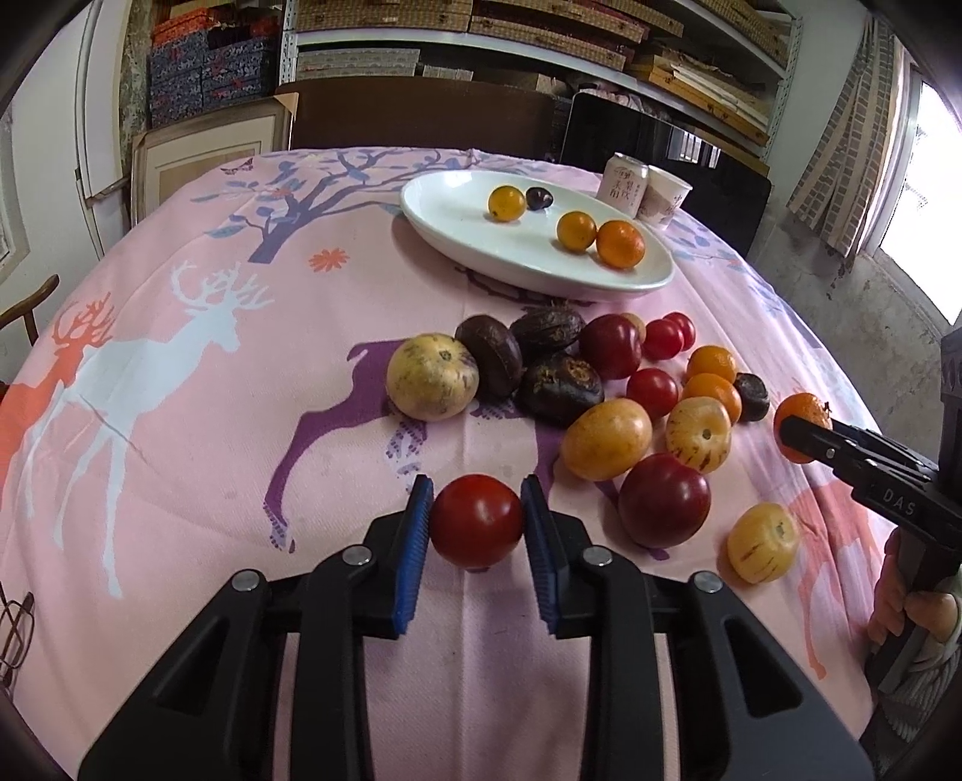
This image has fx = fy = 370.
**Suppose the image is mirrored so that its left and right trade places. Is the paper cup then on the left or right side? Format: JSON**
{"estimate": "left"}

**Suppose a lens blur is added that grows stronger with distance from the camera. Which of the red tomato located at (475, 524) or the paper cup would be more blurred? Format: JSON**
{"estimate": "the paper cup"}

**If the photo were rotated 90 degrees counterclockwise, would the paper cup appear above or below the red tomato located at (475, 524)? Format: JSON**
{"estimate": "above"}

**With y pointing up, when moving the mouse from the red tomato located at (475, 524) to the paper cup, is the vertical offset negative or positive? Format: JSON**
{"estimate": "positive"}

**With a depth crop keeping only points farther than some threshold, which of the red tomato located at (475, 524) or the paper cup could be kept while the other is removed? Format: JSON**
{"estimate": "the paper cup"}

